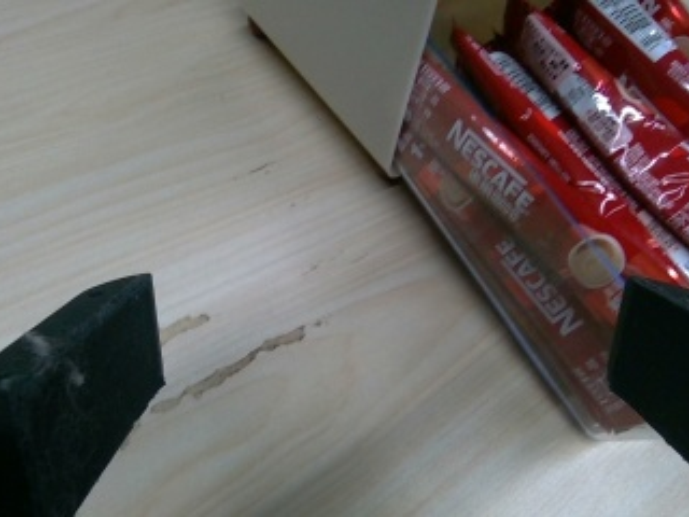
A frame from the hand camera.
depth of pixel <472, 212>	170 millimetres
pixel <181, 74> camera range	249 millimetres
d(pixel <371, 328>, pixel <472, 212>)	59 millimetres
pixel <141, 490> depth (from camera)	147 millimetres
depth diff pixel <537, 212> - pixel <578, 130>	-21 millimetres
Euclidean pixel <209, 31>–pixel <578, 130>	211 millimetres
